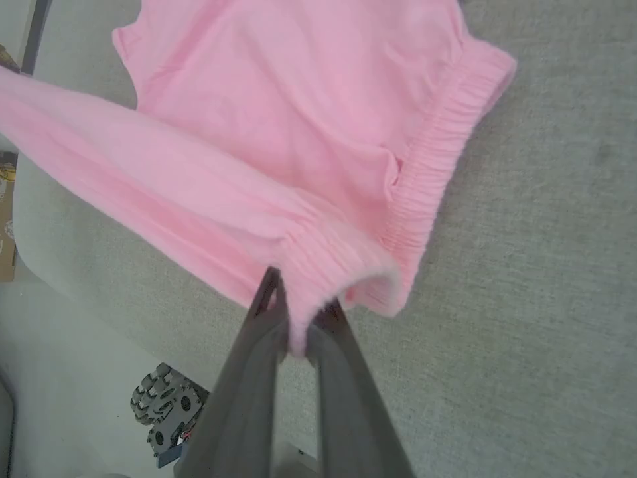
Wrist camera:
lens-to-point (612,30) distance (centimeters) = 13.2
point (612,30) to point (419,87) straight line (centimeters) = 7.2
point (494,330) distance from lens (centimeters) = 14.9
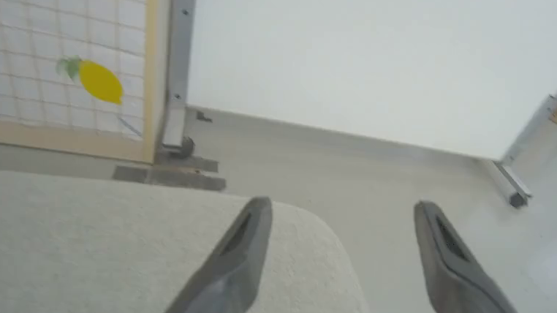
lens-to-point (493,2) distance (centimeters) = 90.8
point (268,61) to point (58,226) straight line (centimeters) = 73.4
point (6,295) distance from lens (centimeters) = 26.3
